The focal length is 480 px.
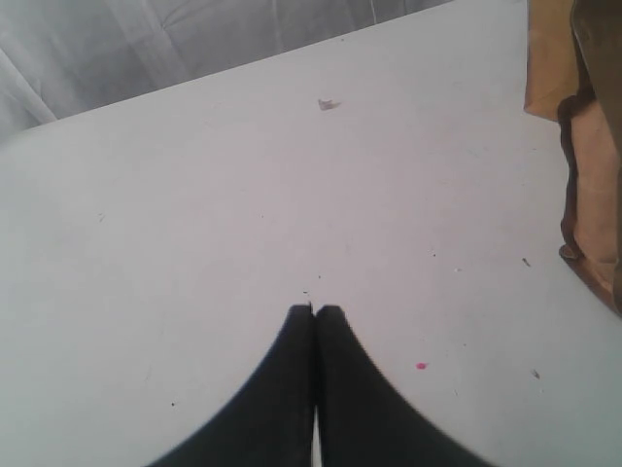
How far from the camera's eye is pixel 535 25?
1.131ft

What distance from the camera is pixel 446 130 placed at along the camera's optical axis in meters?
0.418

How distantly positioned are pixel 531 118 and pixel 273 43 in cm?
43.2

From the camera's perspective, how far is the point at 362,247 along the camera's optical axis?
33.1 centimetres

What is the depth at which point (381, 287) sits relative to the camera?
0.981ft

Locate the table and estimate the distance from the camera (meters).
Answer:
[193,195], 0.450 meters

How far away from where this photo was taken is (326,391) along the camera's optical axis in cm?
8.2

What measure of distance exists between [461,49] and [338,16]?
228 millimetres

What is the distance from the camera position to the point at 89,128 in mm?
664

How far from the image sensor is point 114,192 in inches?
19.58

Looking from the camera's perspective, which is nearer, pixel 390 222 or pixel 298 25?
pixel 390 222

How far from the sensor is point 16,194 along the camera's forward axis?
1.843 ft

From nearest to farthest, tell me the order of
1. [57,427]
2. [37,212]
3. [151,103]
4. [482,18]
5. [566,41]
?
[57,427] → [566,41] → [37,212] → [482,18] → [151,103]

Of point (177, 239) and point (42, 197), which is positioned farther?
point (42, 197)

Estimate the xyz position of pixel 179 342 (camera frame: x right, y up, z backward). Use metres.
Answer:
(-0.084, -0.084, -0.310)

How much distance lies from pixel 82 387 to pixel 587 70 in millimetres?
323

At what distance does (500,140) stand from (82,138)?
20.62 inches

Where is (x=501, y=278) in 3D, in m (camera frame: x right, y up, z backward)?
(0.111, -0.039, -0.280)
